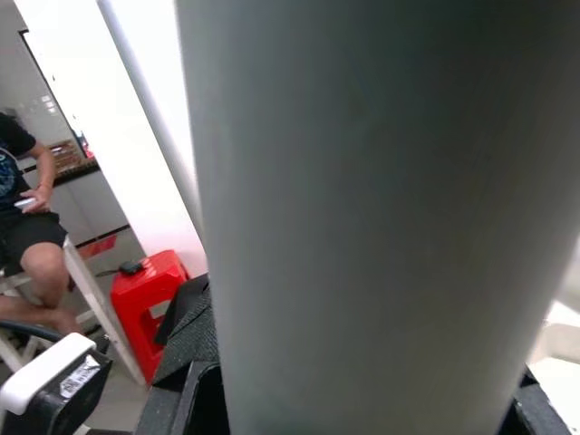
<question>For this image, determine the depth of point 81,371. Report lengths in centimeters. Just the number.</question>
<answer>16.5</answer>
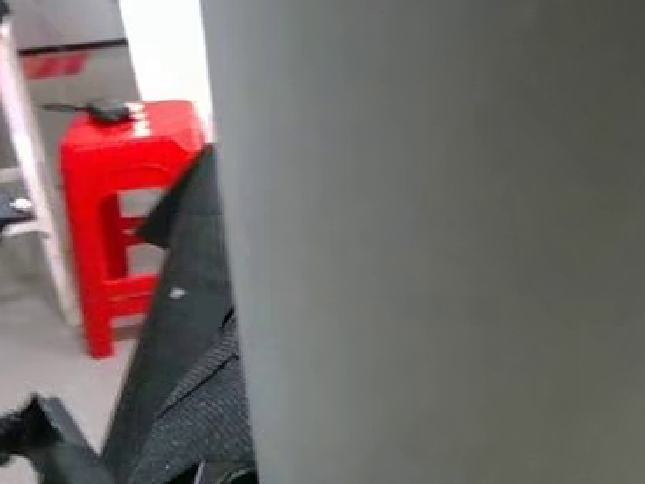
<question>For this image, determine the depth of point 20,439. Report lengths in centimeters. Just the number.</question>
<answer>23.0</answer>
